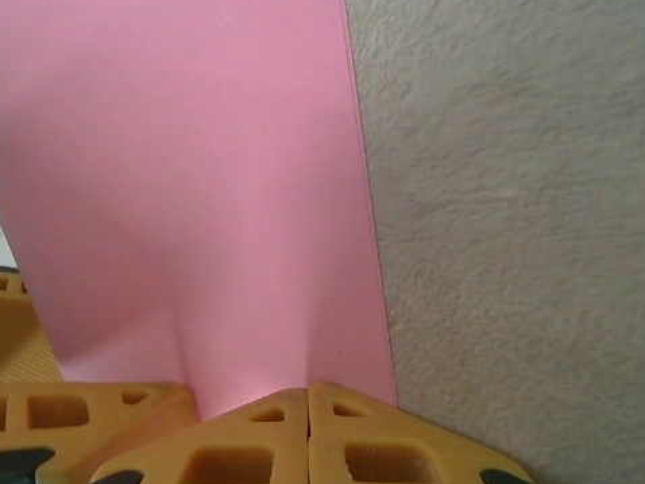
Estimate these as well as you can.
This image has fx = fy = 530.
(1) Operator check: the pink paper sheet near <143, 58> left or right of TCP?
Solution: Left
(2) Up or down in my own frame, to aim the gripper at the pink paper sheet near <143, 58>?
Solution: Up
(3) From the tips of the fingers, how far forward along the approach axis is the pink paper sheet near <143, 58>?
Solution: 0.6 in
